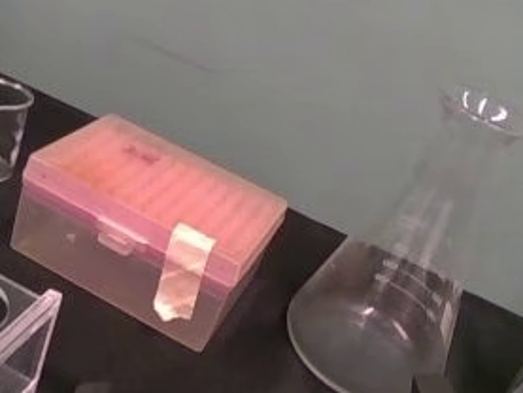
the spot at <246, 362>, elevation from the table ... 0.0 cm.
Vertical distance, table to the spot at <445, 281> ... 6.8 cm.
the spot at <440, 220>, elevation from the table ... 9.6 cm.
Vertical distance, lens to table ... 24.4 cm.
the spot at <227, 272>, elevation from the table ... 5.1 cm.
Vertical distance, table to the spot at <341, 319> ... 3.2 cm.
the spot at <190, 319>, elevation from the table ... 1.8 cm.
